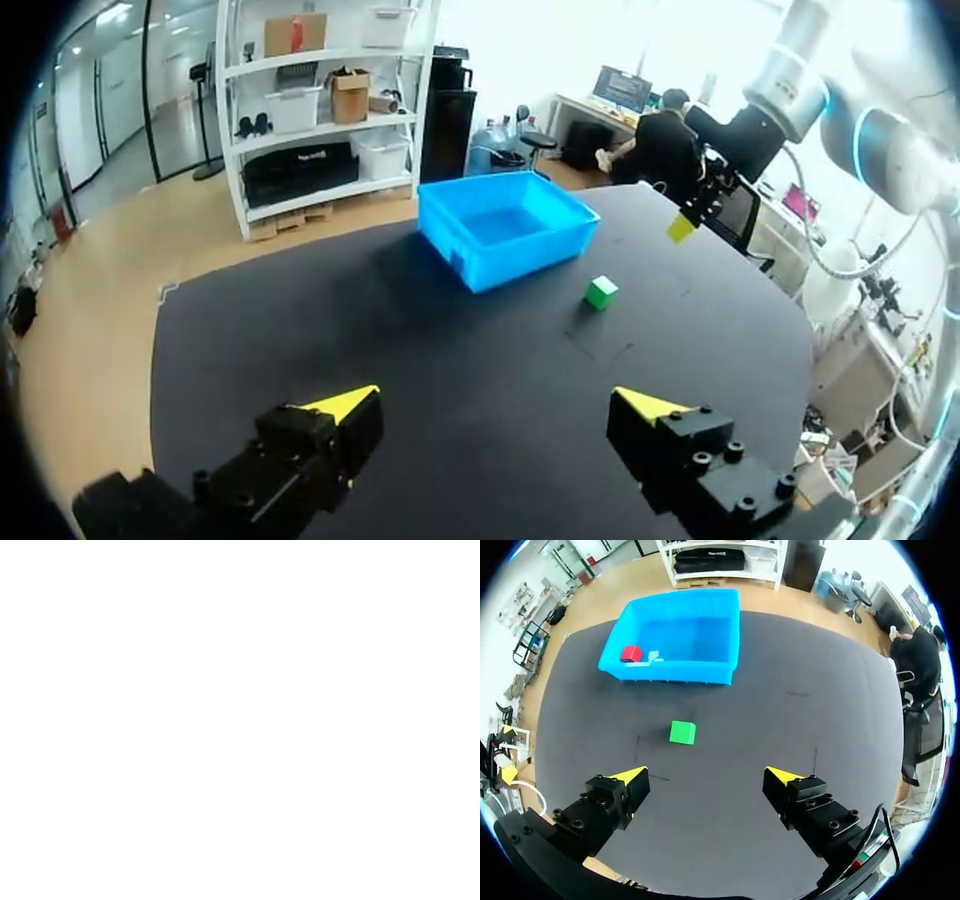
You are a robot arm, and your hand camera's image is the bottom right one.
closer: the red cube @ x=631, y=653 or the green cube @ x=683, y=732: The green cube.
true distance the green cube @ x=683, y=732 to the box @ x=671, y=674: 89 millimeters.
the box @ x=671, y=674 camera range: 231 millimeters.
point x=642, y=806 depth estimate: 229 millimeters.
less depth (point x=674, y=830 vs point x=747, y=605): Point x=674, y=830.
distance to point x=601, y=696 minus distance to point x=658, y=842: 66 millimeters.
